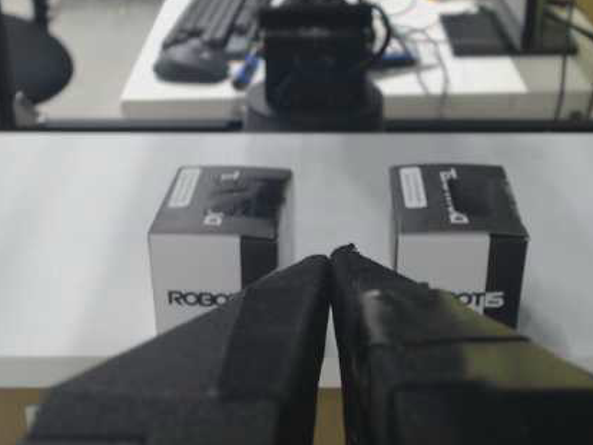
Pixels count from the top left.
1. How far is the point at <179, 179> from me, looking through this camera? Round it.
Approx. 38 centimeters
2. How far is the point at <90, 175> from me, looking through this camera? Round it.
Approx. 51 centimeters
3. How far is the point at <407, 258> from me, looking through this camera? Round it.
Approx. 34 centimeters
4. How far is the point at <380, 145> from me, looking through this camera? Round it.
Approx. 54 centimeters
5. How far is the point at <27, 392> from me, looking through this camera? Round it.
Approx. 40 centimeters
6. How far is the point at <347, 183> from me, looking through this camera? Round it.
Approx. 49 centimeters
